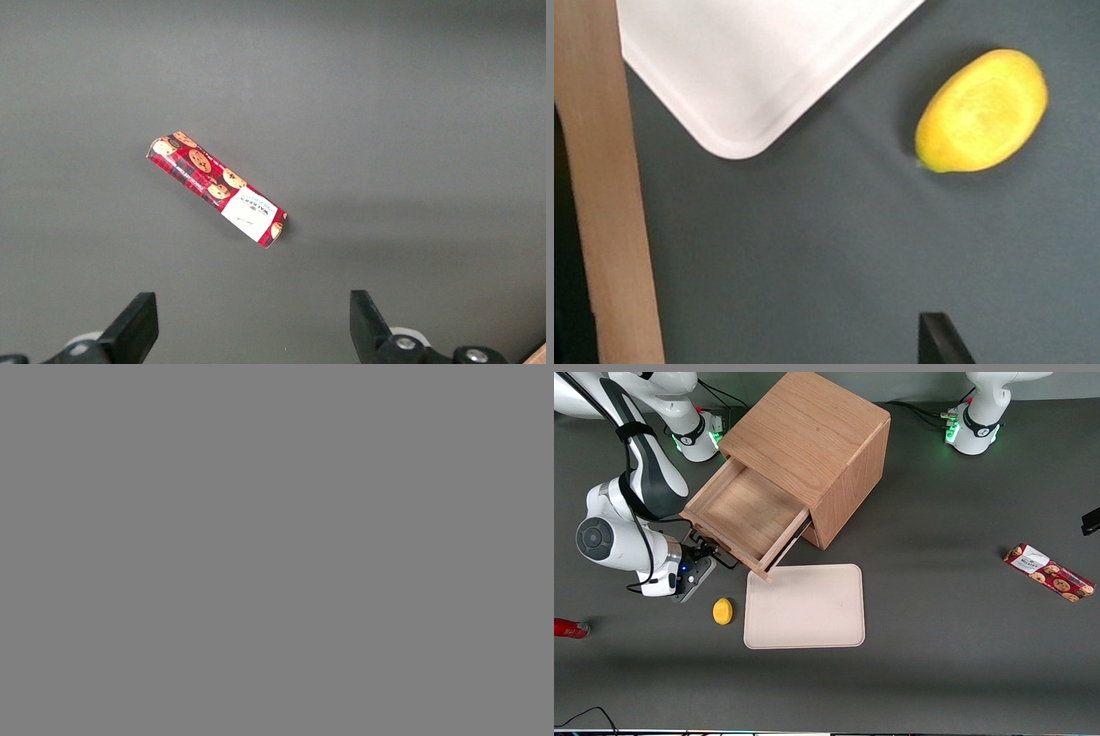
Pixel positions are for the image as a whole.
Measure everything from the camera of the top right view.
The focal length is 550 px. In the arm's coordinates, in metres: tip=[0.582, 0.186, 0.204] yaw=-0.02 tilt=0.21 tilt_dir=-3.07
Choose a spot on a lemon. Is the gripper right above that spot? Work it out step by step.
Lemon: at (982, 111)
Where the gripper would land: (842, 164)
Error right in the image ≈ 0.084 m
Error up in the image ≈ 0.041 m
Image right, in the arm's axes = (cos(yaw), sin(yaw)) = (cos(-0.02), sin(-0.02)) = (1.000, -0.020)
Image up, in the arm's axes = (-sin(yaw), cos(yaw)) = (0.020, 1.000)
Move = error right * image right + error up * image up = 0.084 * (1.000, -0.020) + 0.041 * (0.020, 1.000) = (0.085, 0.039) m
Target = tip + move = (0.582, 0.186) + (0.085, 0.039) = (0.667, 0.225) m
Length of the move = sqrt(0.085^2 + 0.039^2) = 0.094 m
Lined up (within 0.02 m)? 0.094 >= 0.02, so no
